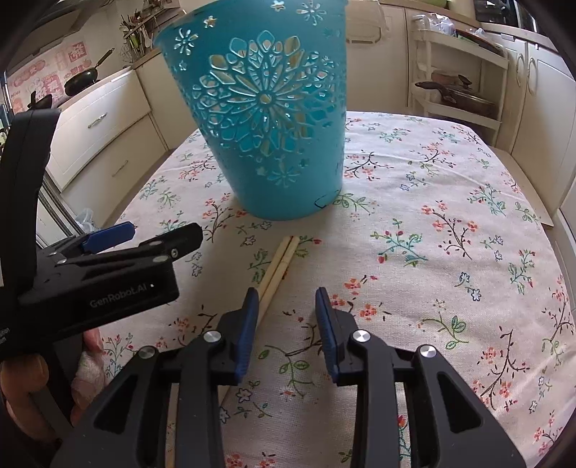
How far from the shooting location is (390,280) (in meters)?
0.129

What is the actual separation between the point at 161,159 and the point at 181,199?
4.605ft

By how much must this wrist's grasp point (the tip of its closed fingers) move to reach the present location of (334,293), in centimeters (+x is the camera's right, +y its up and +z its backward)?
(2.7, 0.4, -0.2)

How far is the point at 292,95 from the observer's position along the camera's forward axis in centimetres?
9.8

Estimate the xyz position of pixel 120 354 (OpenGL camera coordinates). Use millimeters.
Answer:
(-131, -88, -118)

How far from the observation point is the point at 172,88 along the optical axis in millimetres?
912

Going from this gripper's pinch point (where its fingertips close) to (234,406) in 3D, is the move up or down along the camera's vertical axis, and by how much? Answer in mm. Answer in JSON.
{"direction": "down", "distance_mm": 55}

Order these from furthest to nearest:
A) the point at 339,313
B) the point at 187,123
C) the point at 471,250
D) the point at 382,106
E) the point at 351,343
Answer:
the point at 187,123 → the point at 382,106 → the point at 471,250 → the point at 339,313 → the point at 351,343

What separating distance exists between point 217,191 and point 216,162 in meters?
0.065

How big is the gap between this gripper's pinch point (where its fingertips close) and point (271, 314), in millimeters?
14

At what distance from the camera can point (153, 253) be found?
0.095 m

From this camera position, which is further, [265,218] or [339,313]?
[265,218]

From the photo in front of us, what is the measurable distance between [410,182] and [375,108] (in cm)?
90.9

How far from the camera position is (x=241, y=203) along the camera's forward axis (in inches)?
7.39

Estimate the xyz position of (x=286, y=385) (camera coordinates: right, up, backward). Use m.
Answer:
(-0.001, -0.077, -0.101)

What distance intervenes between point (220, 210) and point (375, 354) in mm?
178

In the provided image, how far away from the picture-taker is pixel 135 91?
862 millimetres

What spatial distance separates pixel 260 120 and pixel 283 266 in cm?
9.3

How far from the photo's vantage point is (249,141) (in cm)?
11.9

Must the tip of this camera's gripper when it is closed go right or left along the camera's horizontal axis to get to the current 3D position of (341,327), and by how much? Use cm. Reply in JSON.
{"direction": "right", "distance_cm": 2.2}

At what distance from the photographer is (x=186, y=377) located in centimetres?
5.5

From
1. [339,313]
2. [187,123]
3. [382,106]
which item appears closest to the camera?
[339,313]

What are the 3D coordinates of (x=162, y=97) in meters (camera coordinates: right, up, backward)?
(-0.758, 0.864, -0.963)

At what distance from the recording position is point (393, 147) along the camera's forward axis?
0.222 m

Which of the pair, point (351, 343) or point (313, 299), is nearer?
point (351, 343)

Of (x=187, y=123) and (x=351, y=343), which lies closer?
(x=351, y=343)

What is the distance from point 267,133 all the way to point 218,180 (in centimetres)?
13.8
